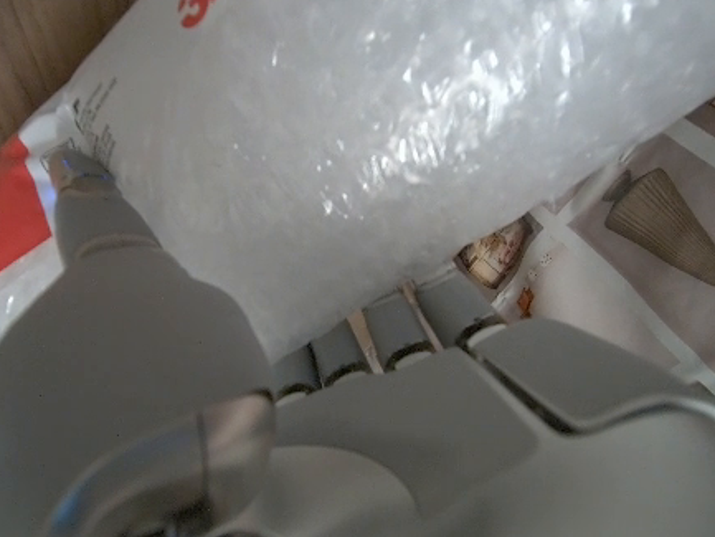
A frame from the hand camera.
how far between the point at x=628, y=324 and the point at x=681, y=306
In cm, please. My estimate is 5.6cm.
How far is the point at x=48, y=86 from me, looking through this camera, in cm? Depth: 17.6cm.
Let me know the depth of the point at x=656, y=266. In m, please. I'd say 0.474m.
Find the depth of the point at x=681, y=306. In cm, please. 46.2cm.
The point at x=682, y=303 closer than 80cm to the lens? yes
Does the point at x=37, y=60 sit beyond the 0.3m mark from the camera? no
